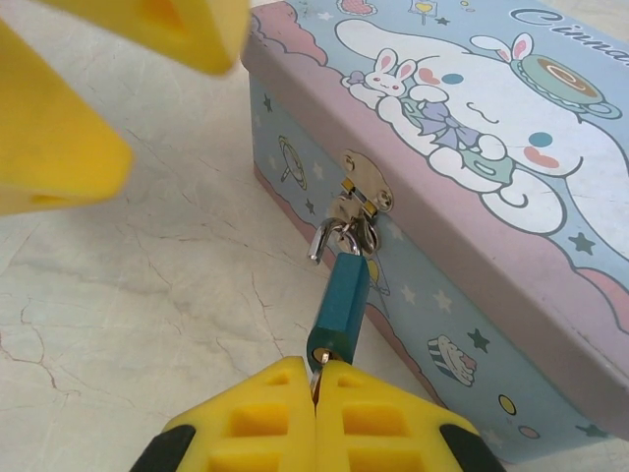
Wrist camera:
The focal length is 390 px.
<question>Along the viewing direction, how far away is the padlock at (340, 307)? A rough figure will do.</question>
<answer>9 cm from the camera.</answer>
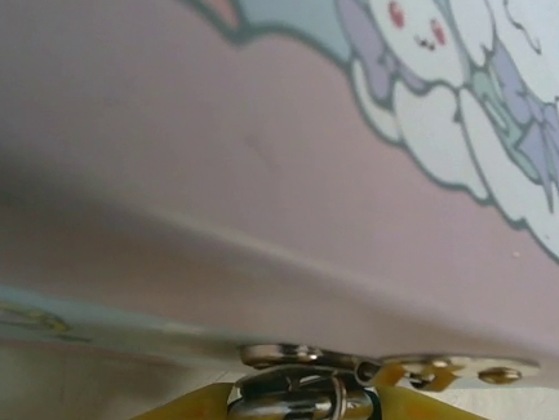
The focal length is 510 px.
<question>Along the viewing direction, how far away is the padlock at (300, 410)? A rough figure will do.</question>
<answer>8 cm from the camera.</answer>
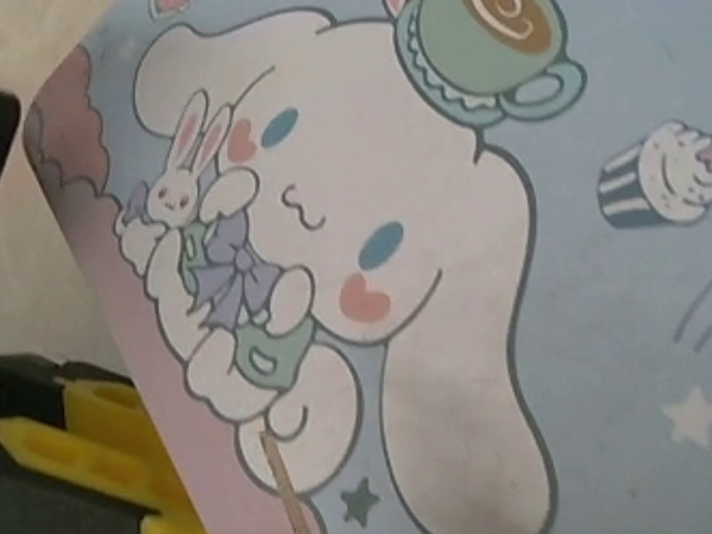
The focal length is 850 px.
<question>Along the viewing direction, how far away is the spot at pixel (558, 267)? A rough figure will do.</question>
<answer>11 cm from the camera.</answer>
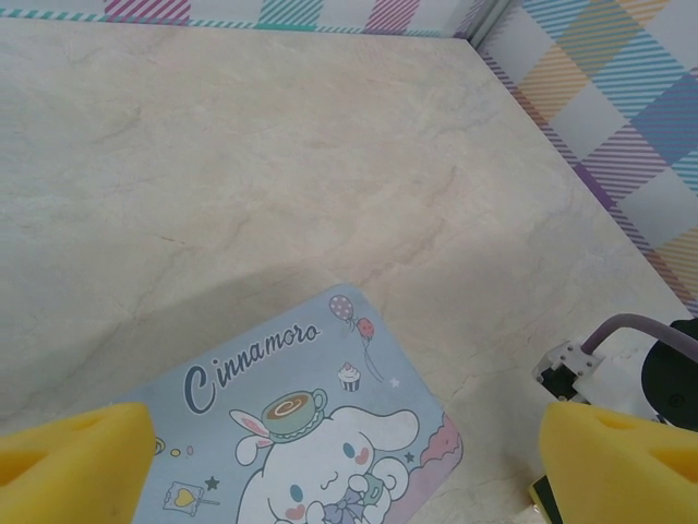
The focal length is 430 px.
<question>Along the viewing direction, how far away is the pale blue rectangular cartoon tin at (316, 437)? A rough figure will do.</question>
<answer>22 cm from the camera.</answer>
